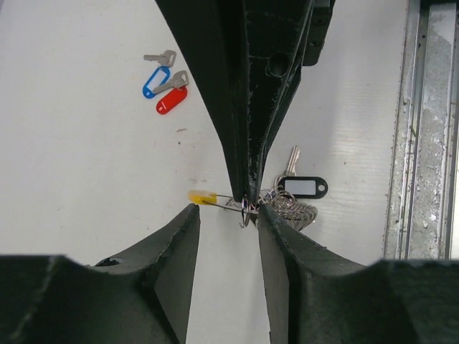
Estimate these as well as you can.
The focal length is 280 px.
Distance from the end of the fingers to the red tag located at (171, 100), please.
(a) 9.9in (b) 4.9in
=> a
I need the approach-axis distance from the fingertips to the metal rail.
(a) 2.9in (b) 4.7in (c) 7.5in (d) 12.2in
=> b
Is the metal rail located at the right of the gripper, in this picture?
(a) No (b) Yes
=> b
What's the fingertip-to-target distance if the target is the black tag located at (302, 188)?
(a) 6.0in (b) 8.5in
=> a
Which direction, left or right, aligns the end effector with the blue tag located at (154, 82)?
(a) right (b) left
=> b
